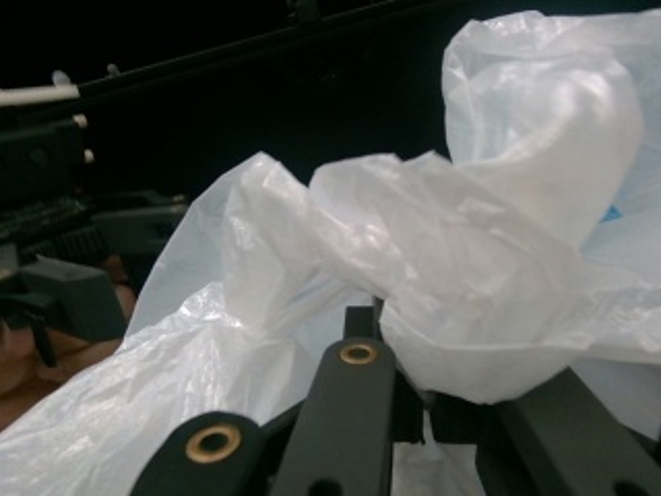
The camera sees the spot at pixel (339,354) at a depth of 7.7 centimeters.
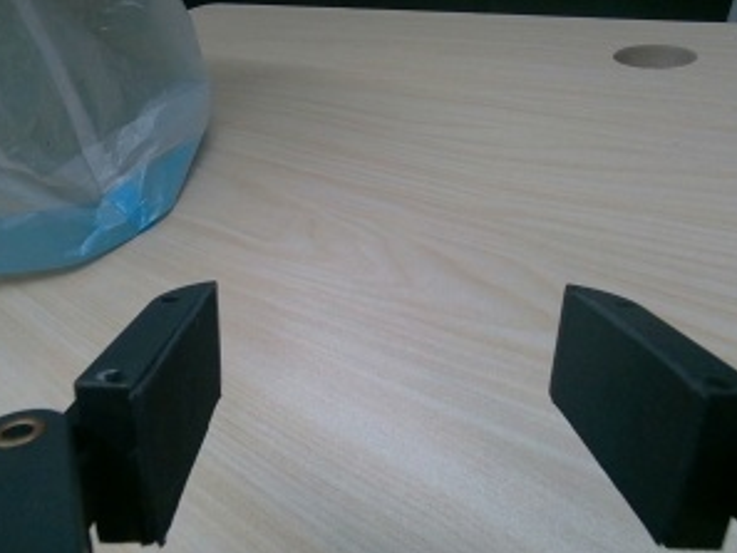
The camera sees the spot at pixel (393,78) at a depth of 40.2 centimeters.
